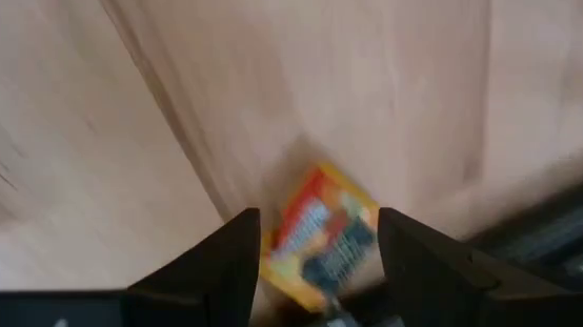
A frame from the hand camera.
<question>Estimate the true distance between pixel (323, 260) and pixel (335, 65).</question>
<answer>~0.092 metres.</answer>
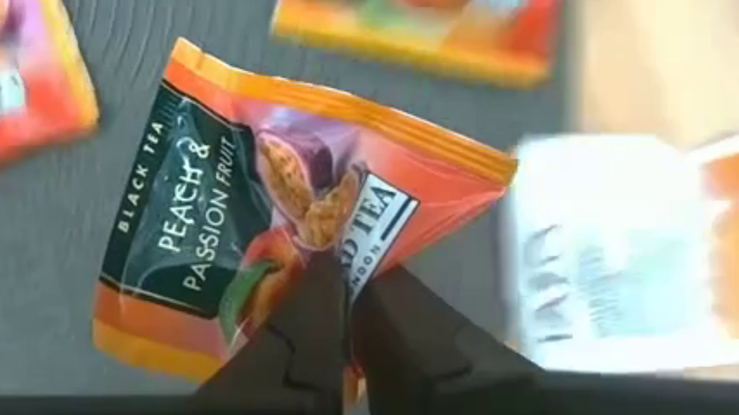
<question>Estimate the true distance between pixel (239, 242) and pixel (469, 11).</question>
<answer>~0.091 metres.</answer>
